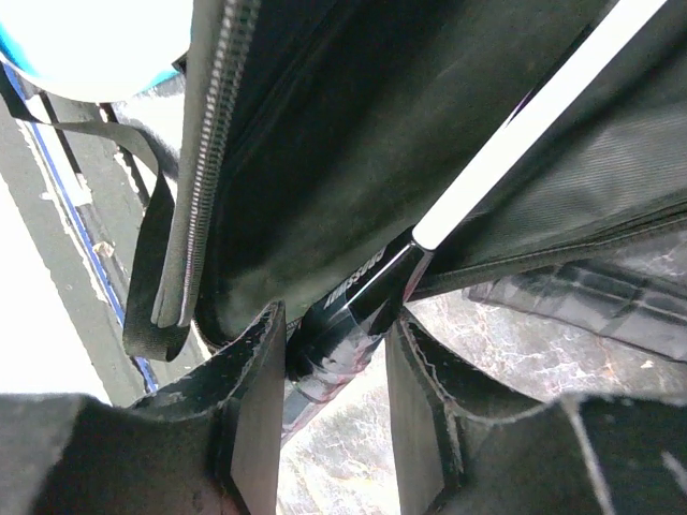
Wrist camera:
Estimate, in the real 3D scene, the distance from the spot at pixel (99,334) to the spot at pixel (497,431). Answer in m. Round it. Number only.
0.33
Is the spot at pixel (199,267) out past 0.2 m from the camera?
No
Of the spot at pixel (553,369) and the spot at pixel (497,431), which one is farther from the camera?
spot at pixel (553,369)
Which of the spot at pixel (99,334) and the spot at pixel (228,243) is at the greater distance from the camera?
spot at pixel (99,334)
